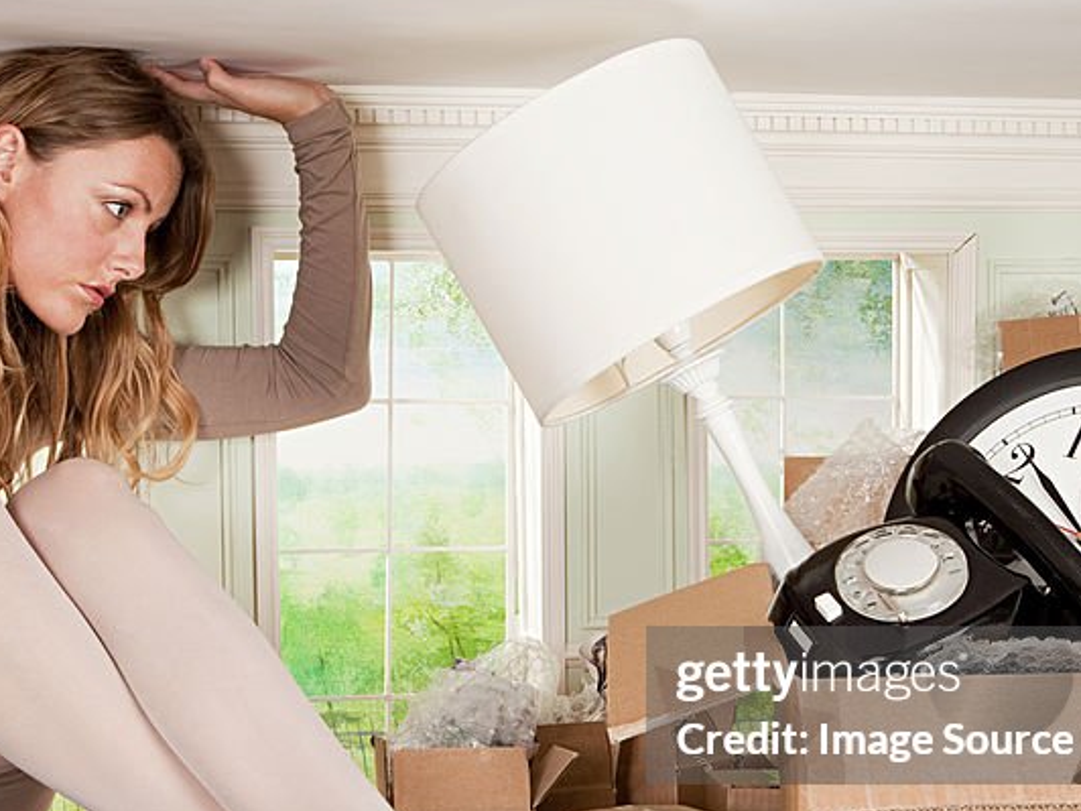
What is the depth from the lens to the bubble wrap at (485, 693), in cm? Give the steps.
Opposite edges: (409, 700), (556, 697)
Actual size parallel to the image plane ≈ 20.1 cm
Size in pixels = √((556 - 409)² + (700 - 697)²) = 147 px
Focal length ≈ 1680 px
Distance from the camera = focal length · actual size / size in pixels = 1680 · 20.1 / 147 = 229.7 cm
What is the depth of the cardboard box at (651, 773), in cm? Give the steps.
Opposite edges: (649, 733), (649, 805)
Actual size parallel to the image plane ≈ 10.1 cm
Size in pixels = 805 - 733 = 72 px
Distance from the camera = focal length · actual size / size in pixels = 1680 · 10.1 / 72 = 235.7 cm
